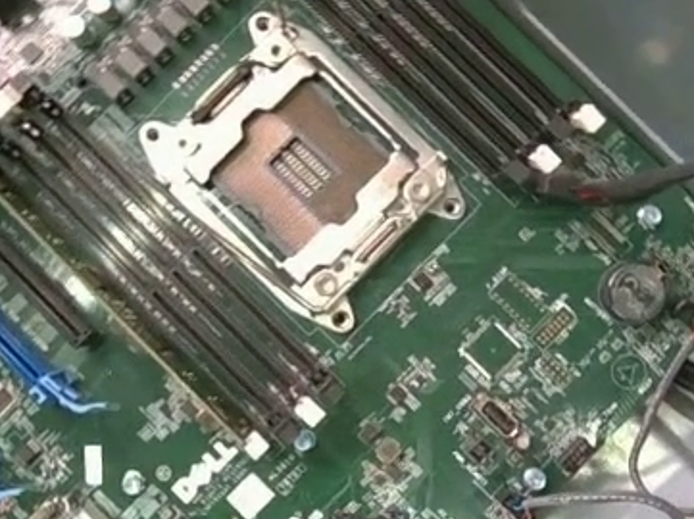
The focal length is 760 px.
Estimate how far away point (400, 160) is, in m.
0.264
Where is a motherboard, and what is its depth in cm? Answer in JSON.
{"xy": [154, 270], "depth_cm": 27.0}
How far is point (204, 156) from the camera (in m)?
0.266
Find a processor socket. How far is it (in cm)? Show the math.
Position in the image: (291, 158)
Edge pixels: (214, 84), (386, 251)
Apparent size = √((386 − 214)² + (251 − 84)²) = 240 px
Real size ≈ 8.5 cm
Distance = focal length × real size ÷ apparent size = 760 × 8.5 ÷ 240 = 26.9 cm
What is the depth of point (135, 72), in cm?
26.6
